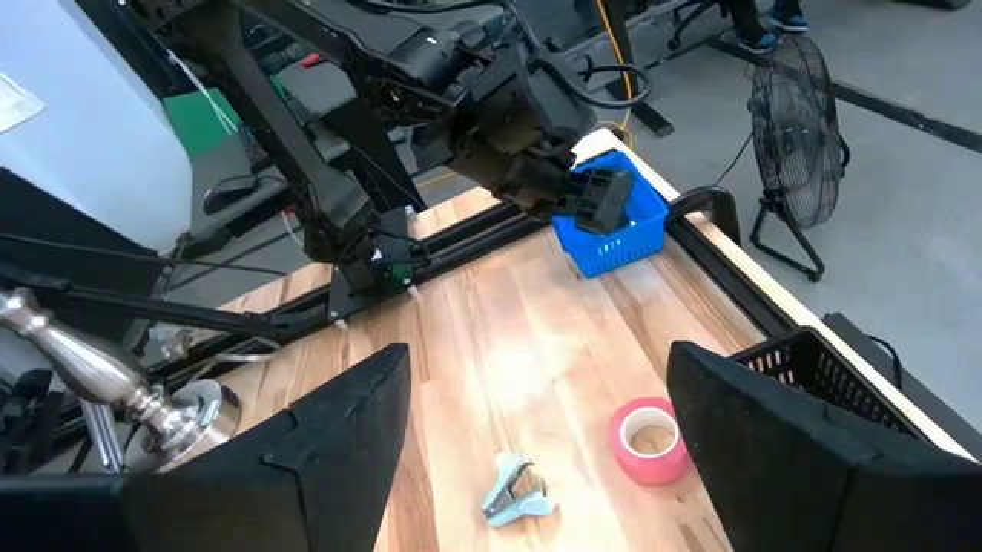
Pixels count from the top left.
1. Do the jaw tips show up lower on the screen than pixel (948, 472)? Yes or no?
no
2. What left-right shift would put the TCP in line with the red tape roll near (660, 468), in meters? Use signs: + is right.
0.108
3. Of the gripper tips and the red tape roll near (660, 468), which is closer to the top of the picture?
the gripper tips
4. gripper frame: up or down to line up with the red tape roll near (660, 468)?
down
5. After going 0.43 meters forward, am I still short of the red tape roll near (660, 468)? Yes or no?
no
